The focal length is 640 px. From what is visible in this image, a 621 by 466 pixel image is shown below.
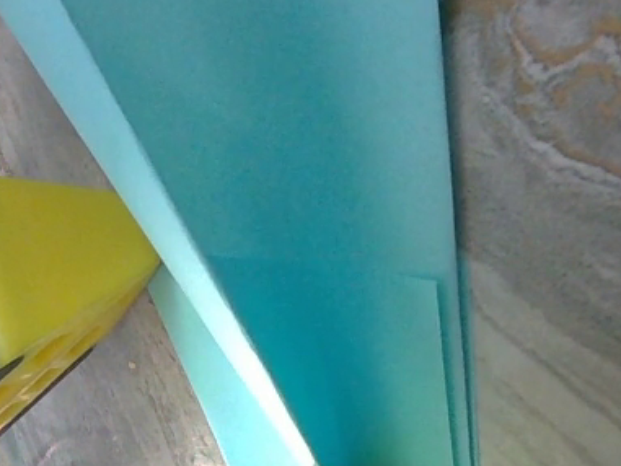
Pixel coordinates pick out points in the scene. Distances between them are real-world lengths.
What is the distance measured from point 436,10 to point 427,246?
0.086 ft

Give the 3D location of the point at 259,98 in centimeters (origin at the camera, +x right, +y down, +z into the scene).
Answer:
(-0.7, -1.8, 8.6)

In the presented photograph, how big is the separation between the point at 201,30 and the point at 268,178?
0.073 feet

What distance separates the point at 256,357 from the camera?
0.098 metres

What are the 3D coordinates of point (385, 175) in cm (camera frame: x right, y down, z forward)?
(0.9, -0.7, 7.7)

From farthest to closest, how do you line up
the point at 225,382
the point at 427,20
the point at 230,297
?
the point at 225,382 → the point at 230,297 → the point at 427,20

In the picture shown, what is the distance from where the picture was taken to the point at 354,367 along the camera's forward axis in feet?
0.281

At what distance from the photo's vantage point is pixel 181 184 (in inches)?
3.82

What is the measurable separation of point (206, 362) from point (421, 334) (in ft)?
0.198

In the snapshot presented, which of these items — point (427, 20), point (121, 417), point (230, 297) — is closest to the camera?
point (427, 20)

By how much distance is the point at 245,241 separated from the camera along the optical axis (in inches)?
3.68

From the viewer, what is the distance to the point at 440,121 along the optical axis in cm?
7.2

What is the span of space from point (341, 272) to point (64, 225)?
59 mm

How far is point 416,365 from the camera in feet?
0.256

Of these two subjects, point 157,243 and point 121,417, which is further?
point 121,417

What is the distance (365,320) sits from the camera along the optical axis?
8.3 cm

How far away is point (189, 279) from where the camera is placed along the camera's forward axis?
0.112 meters

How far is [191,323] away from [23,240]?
0.035 metres

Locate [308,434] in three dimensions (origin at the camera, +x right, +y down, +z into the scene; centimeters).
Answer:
(0.0, 3.0, 9.3)

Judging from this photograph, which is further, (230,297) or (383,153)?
(230,297)

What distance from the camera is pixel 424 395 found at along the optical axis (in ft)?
0.256

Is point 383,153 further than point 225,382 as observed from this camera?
No

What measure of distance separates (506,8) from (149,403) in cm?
12.4
